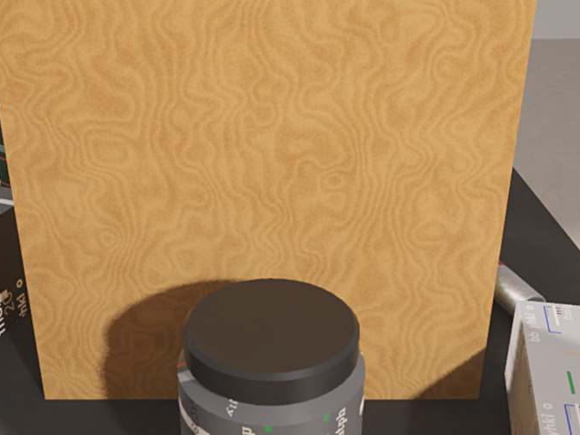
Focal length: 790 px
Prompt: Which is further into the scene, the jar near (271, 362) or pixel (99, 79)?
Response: pixel (99, 79)

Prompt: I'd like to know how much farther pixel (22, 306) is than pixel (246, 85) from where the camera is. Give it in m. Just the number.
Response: 0.141

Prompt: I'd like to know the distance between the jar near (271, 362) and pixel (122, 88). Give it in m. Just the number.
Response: 0.139

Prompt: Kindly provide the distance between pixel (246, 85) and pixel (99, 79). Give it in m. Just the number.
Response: 0.064

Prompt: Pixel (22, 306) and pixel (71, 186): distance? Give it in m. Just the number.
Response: 0.154

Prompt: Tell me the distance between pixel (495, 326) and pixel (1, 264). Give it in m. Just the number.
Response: 0.298

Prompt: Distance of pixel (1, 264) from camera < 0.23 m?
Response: nope

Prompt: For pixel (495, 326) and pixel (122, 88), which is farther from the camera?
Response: pixel (495, 326)

